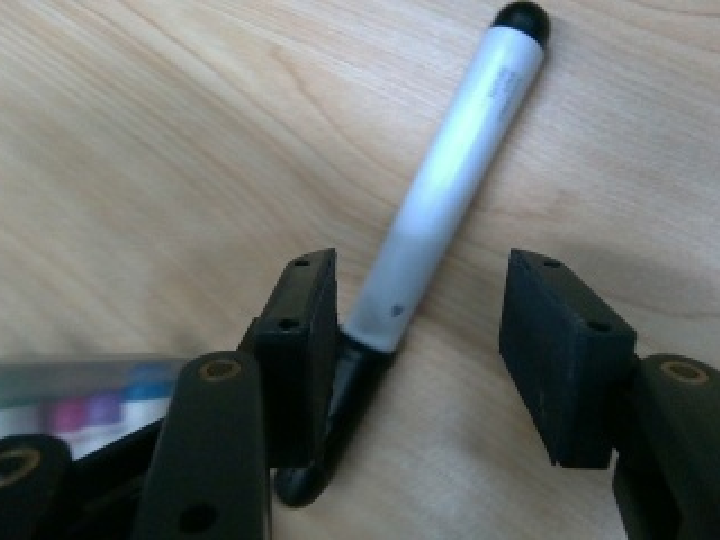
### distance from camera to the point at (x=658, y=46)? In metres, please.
0.113

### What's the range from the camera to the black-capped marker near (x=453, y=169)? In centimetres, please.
11.4

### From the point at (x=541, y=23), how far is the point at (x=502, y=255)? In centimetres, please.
5.5

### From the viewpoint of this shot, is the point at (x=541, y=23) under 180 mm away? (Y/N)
Y

